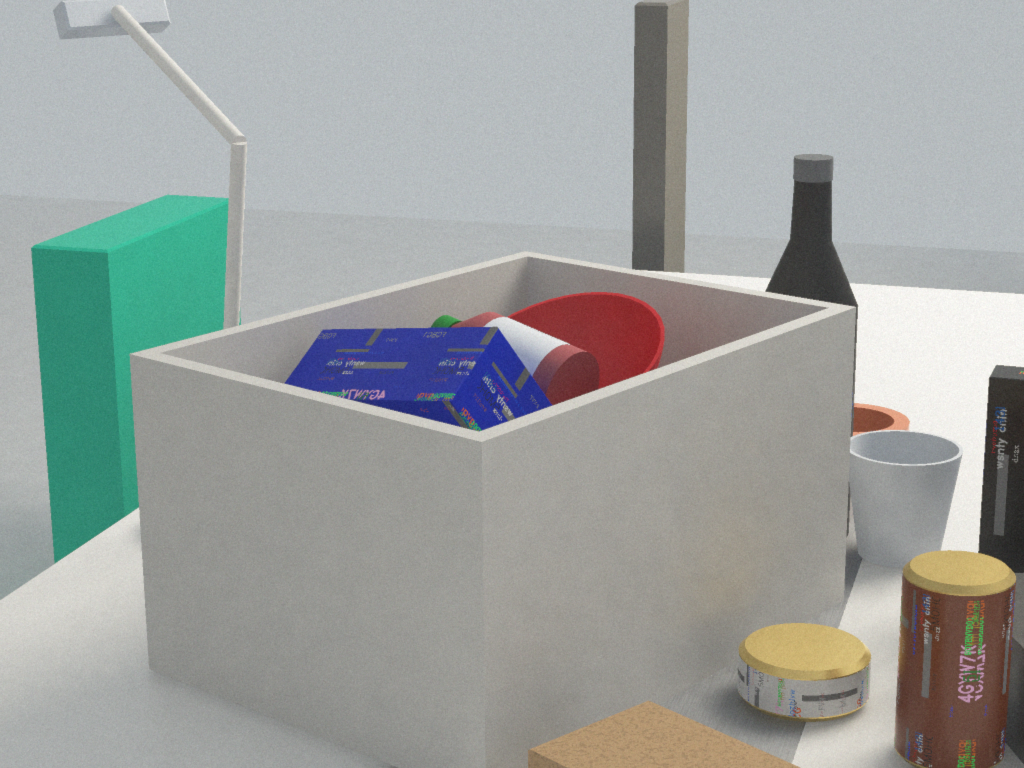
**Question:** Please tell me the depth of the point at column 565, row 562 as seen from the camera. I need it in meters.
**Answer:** 1.18

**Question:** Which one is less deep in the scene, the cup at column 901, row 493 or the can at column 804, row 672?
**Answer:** can

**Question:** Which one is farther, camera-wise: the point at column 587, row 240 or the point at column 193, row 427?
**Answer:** point at column 587, row 240

